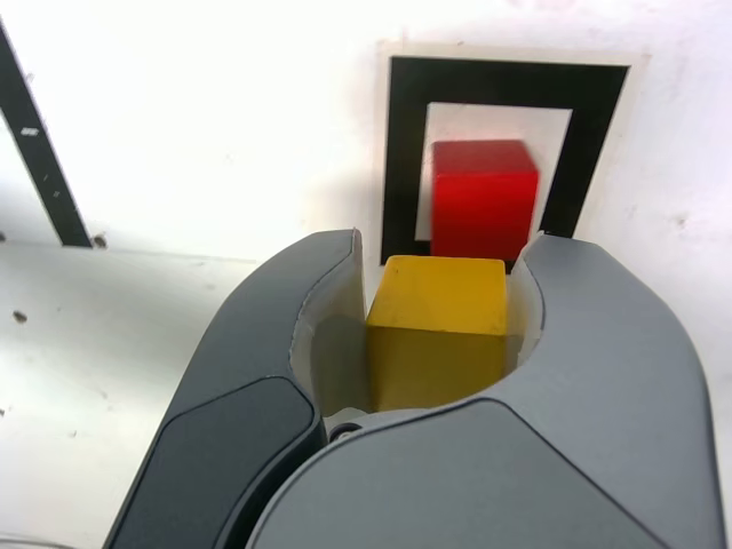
Depth estimate for the surface at x=358, y=145, please.
Answer: ~21.0 cm
Depth estimate for the surface at x=706, y=241, please.
Answer: ~22.0 cm
Depth estimate for the surface at x=718, y=157, please.
Answer: ~19.7 cm
Depth estimate for the surface at x=371, y=170, please.
Answer: ~21.7 cm
Depth estimate for the surface at x=245, y=119, please.
Answer: ~20.8 cm
Depth estimate for the surface at x=24, y=76, please.
Answer: ~20.7 cm
Depth estimate for the surface at x=260, y=102, please.
Answer: ~20.3 cm
